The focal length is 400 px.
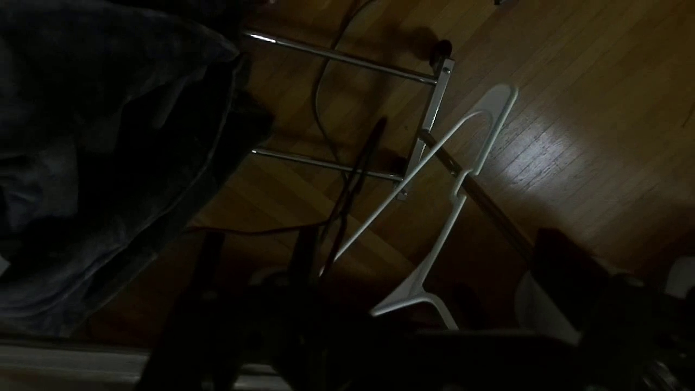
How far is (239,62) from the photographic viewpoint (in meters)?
0.839

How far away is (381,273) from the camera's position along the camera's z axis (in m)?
1.271

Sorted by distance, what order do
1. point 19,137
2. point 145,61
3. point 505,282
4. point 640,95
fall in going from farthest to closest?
point 505,282 > point 640,95 > point 145,61 > point 19,137

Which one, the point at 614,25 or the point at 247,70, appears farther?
the point at 614,25

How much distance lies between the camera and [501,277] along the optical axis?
1365 mm

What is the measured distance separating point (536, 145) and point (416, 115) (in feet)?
1.282

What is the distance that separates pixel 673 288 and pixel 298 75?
4.693 feet

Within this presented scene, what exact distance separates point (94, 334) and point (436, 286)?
109.6 centimetres

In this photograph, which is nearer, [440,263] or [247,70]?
[247,70]

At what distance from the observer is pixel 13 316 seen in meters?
0.321

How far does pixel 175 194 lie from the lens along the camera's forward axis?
1.776ft

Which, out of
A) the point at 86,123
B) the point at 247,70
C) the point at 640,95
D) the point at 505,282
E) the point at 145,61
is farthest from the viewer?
the point at 505,282

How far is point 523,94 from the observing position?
1.094 meters

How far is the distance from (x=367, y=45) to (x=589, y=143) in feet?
2.429

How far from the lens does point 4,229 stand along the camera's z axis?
30.5 cm

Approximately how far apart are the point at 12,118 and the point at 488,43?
1008 mm

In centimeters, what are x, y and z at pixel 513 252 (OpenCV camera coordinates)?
(54.2, 18.6, 132.5)

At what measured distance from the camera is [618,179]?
1271 millimetres

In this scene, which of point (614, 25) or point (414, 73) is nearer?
point (414, 73)

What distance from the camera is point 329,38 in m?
0.954

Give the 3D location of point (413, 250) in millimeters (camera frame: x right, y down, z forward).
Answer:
(200, 171, 1266)

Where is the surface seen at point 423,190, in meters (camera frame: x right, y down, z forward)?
(0.217, -0.018, 1.178)

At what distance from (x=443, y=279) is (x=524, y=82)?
0.661 m
